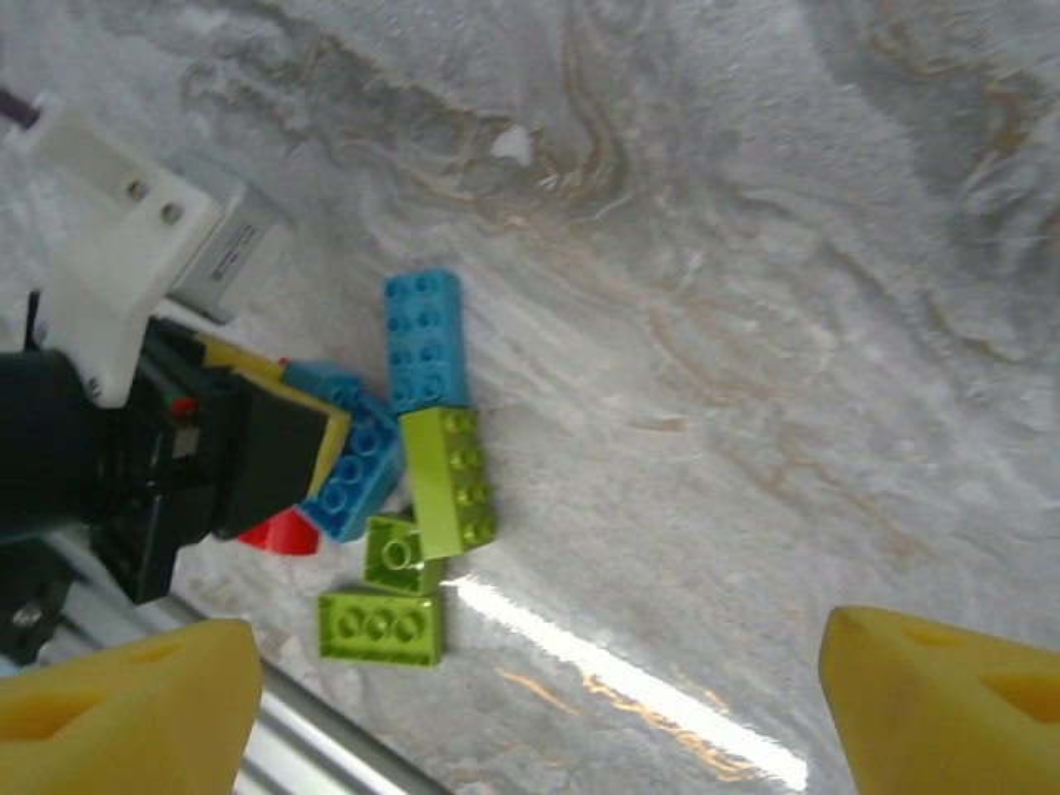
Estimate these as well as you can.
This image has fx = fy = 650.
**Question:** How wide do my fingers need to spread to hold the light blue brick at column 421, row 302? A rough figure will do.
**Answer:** Around 3 centimetres across.

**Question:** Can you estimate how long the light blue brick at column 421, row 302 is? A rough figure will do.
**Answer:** around 6 centimetres

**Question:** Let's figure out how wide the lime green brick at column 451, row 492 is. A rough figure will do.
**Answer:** Approximately 3 centimetres.

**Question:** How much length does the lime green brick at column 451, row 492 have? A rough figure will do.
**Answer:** Roughly 6 centimetres.

